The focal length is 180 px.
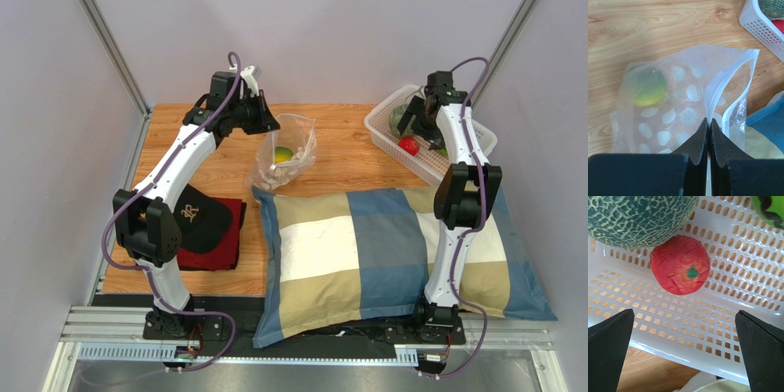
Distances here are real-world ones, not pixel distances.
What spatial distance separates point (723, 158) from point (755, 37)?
491 millimetres

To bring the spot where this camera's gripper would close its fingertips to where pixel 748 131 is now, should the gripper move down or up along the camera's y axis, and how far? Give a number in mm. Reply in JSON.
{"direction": "down", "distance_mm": 52}

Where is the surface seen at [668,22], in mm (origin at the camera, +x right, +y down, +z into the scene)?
(-35, -163, 393)

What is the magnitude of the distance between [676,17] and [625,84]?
18.7 cm

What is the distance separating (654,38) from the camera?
1.246ft

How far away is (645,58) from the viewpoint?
37.2cm

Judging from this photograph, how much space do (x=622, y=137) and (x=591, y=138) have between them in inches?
1.97

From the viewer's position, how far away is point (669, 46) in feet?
1.29

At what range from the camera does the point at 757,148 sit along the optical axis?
0.33 m

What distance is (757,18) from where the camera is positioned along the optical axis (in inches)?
15.42

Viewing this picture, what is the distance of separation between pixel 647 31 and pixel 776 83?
396mm

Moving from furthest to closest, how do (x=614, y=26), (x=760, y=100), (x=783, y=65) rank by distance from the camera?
1. (x=783, y=65)
2. (x=760, y=100)
3. (x=614, y=26)

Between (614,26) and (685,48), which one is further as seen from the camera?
(685,48)

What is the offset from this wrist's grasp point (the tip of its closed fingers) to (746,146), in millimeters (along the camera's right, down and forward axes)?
(100, 77, 189)

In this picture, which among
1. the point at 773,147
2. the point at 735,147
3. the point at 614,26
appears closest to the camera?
the point at 735,147

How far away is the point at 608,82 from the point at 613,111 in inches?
2.15

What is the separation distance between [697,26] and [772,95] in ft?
0.98

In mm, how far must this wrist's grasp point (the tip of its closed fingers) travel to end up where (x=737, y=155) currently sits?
72

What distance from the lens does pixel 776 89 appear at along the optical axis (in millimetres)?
519

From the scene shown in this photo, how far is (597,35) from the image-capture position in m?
0.34

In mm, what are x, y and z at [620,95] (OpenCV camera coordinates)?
(-121, -4, 350)

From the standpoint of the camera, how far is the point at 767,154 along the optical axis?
12.47 inches

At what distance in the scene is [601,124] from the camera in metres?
0.34

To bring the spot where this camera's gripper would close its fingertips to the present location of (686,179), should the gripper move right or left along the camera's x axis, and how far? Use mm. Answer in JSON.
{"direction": "left", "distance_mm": 20}

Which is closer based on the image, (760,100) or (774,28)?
(774,28)

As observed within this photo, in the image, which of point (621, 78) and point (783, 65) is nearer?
point (621, 78)

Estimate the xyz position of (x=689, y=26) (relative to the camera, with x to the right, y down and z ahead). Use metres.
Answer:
(0.009, -0.166, 0.412)
